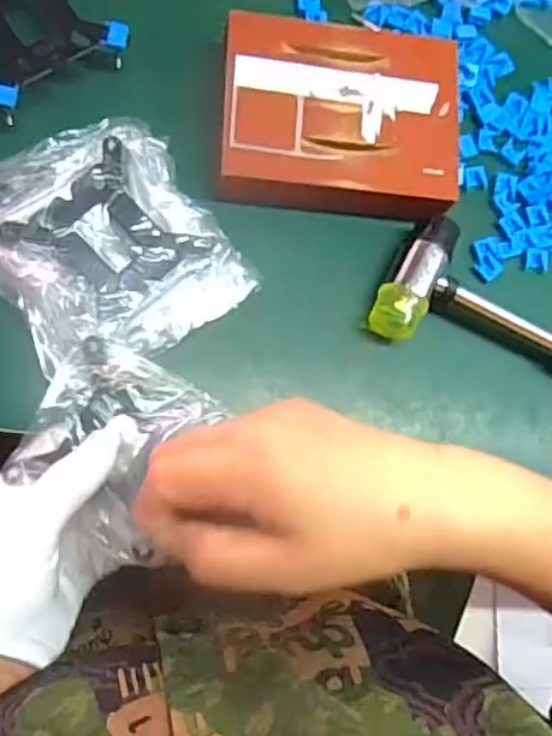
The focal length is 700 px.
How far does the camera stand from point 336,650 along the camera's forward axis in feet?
1.001

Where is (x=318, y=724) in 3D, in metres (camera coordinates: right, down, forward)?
(0.015, 0.128, 0.245)

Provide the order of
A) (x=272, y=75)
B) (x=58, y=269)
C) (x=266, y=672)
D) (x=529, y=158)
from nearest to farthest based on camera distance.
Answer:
(x=266, y=672), (x=58, y=269), (x=272, y=75), (x=529, y=158)

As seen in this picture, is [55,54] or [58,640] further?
[55,54]

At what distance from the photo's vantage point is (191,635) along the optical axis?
31.6 cm

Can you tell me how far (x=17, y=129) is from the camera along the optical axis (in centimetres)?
40.9

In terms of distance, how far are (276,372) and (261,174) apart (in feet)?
0.363

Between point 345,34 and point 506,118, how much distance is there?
0.392 feet

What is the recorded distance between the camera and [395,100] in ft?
1.427

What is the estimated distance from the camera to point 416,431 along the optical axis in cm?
42.4

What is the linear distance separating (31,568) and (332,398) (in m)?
0.195

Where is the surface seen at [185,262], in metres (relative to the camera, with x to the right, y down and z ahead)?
(-0.051, -0.057, 0.393)

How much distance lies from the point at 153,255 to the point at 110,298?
35 millimetres

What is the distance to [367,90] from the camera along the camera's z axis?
17.03 inches

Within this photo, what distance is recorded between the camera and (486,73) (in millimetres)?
486

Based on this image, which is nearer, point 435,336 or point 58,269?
point 58,269

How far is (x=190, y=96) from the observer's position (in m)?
0.438

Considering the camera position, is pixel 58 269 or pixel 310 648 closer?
pixel 310 648

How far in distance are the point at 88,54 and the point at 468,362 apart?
28.7 cm

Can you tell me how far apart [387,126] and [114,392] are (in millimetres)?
223

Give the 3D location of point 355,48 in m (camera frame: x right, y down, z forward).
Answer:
(0.044, -0.185, 0.438)

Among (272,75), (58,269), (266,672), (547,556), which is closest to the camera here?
(266,672)

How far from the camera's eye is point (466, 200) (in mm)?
464
